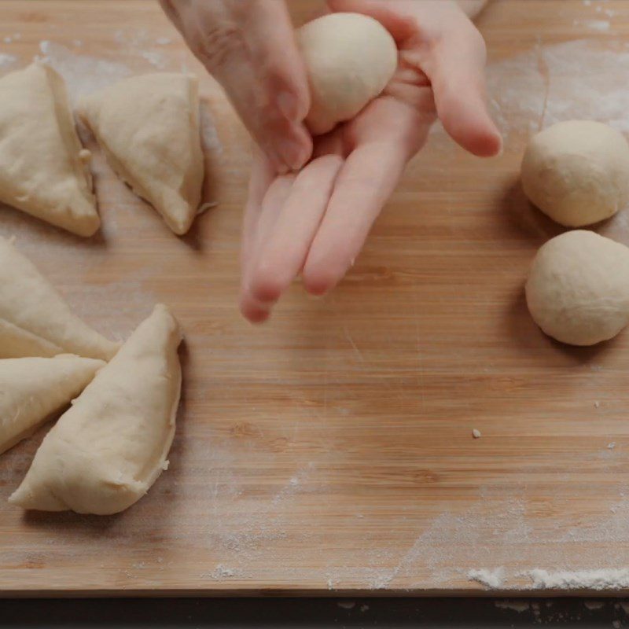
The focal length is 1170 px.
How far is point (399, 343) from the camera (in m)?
0.589
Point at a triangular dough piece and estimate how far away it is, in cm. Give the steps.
Location: (112, 428)
Edge pixels: (57, 510), (178, 326)
Size in the image = sqrt((178 - 57)^2 + (510 - 326)^2) = 220 px
Actual size ≈ 10.4 cm
Distance from the camera = focal length * actual size / size in the image = 1170 * 10.4 / 220 = 55.3 cm
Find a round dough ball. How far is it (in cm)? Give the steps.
Location: (344, 65)
Edge pixels: (324, 131), (360, 15)
Size in the image = sqrt((360 - 324)^2 + (131 - 15)^2) = 121 px
Actual size ≈ 5.9 cm
Distance from the camera = focal length * actual size / size in the image = 1170 * 5.9 / 121 = 57.0 cm
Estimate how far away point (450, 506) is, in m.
0.553
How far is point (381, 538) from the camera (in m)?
0.546
